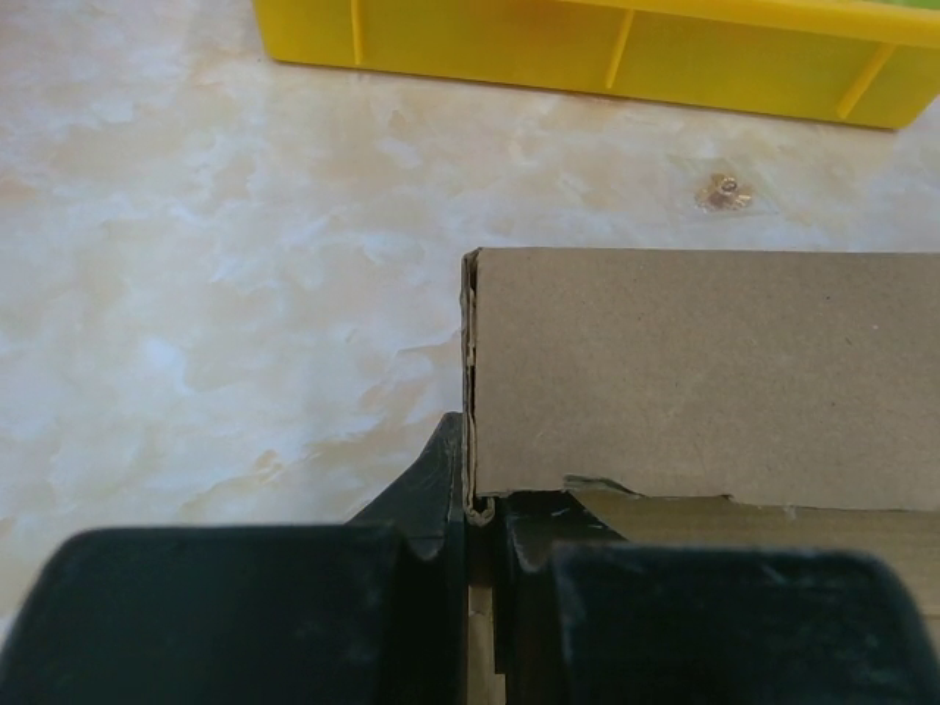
**A hand reaching in from which edge of the photo is less likely to knock the yellow tray @ <854, 62>, left or right?**
left

**If this photo were flipped top to bottom, which half would the part of the cardboard @ <755, 378> appear in, left or right?**
right

